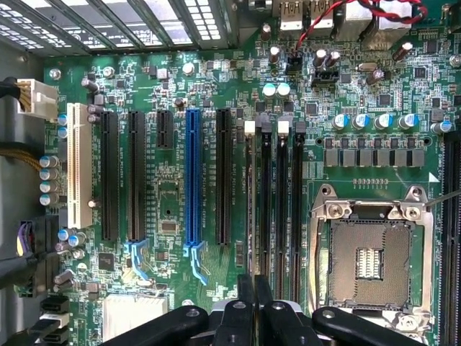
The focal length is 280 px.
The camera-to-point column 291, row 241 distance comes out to 18.9cm.
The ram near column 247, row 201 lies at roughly 19.0cm from the camera.
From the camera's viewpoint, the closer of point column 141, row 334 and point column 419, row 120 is point column 141, row 334.
